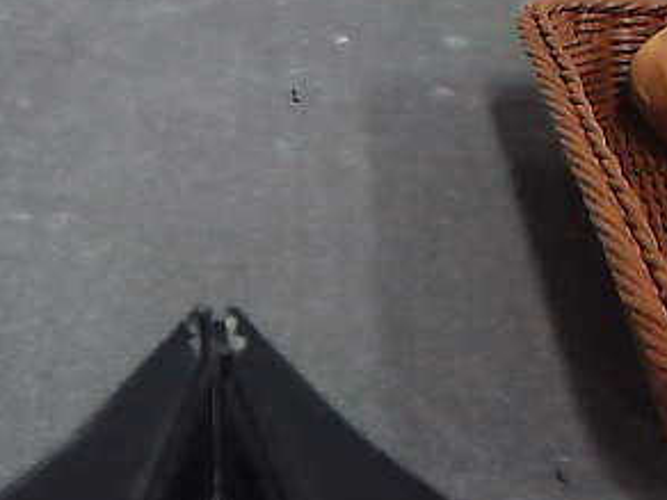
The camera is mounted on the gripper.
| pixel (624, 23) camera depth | 48.0 cm. |
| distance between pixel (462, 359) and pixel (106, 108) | 22.1 cm. |
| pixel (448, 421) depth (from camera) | 32.7 cm. |
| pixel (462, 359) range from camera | 35.2 cm. |
